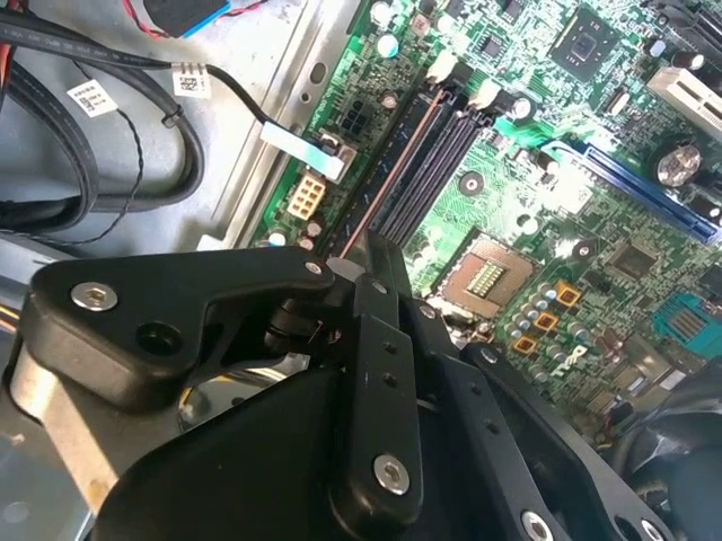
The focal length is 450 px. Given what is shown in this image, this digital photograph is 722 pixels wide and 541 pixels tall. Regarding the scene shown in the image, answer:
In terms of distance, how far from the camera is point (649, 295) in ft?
0.822

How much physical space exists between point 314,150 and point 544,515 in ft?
0.494

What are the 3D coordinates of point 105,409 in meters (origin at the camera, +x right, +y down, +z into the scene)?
(-0.037, 0.020, 0.065)

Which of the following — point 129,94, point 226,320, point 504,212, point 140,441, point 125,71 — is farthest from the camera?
point 504,212

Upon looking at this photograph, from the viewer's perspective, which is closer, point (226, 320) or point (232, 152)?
point (226, 320)

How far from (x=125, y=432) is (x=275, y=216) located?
156mm

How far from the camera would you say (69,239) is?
0.223m

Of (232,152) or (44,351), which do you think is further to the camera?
(232,152)

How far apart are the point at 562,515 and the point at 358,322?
55 millimetres

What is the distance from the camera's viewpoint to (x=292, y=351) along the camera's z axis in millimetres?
107

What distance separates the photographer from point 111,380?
64 mm

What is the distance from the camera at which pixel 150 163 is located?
21.2 centimetres

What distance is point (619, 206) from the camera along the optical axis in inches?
8.77

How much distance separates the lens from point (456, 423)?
0.082 metres

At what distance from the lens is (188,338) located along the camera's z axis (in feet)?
0.234

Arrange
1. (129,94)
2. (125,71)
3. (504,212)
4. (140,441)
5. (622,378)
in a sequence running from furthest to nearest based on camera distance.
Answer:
(622,378)
(504,212)
(129,94)
(125,71)
(140,441)

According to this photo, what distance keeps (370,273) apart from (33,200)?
182mm

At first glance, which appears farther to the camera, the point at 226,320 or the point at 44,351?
the point at 226,320

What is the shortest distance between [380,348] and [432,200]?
0.132m

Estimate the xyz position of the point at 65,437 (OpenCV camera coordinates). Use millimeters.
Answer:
(-43, 24, 64)

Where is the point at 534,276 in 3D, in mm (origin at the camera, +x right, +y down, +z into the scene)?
(93, 4, 239)

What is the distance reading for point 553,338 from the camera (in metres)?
0.261

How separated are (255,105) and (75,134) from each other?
0.233 ft
